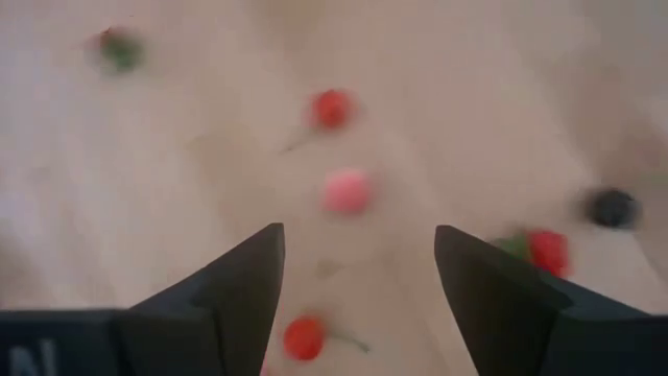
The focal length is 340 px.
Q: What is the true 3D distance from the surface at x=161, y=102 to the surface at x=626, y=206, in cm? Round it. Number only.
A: 32
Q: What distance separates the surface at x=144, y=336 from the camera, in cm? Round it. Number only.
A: 4
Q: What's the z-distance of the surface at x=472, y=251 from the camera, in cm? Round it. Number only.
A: 8
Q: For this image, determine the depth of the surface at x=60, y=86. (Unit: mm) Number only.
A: 257
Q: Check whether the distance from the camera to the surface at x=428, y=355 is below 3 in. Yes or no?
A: No
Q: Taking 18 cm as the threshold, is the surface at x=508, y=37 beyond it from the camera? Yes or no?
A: Yes
